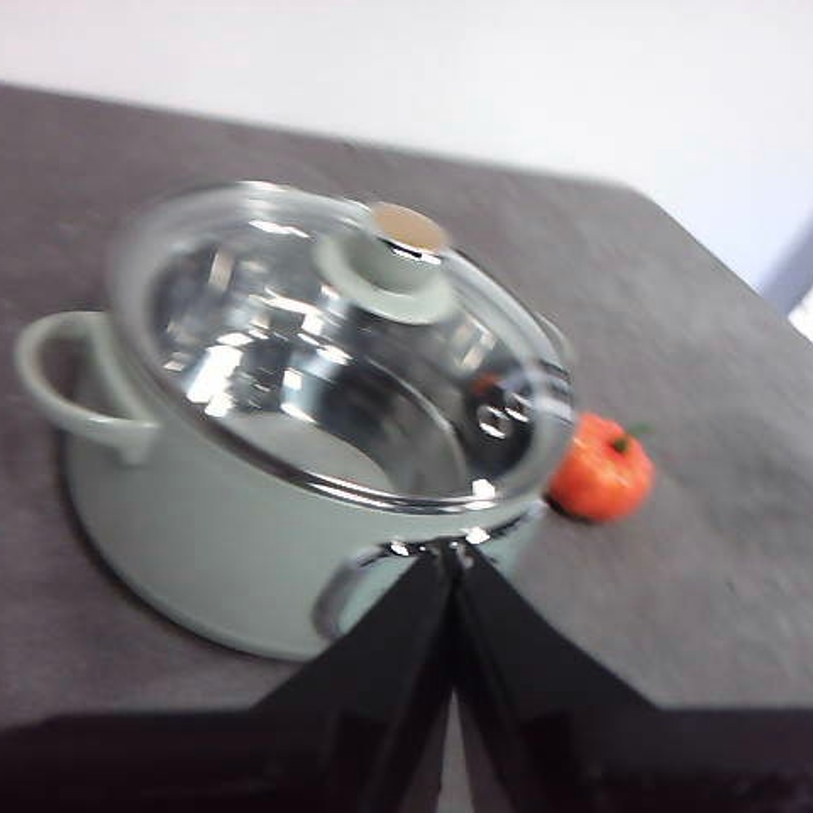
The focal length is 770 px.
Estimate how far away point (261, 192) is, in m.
0.431
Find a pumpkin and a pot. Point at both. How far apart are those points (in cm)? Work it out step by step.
Pumpkin: pixel (600, 480), depth: about 54.1 cm
Pot: pixel (237, 561), depth: about 32.4 cm
Offset in the image plane: about 19.5 cm
Depth offset = 54.1 - 32.4 = 21.7 cm
Distance = sqrt(offset in the image plane^2 + depth offset^2) = sqrt(19.5^2 + 21.7^2) = 29.2 cm
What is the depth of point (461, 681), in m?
0.111
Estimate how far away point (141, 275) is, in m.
0.345
